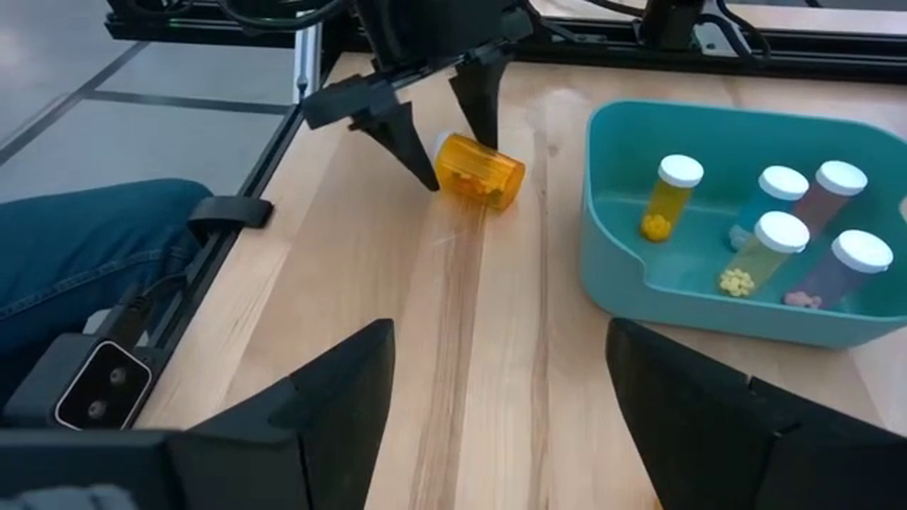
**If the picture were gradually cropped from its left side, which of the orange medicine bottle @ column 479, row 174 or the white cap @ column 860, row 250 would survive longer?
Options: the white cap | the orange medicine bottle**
the white cap

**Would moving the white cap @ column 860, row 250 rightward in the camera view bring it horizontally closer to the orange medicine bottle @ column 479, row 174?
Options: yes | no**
no

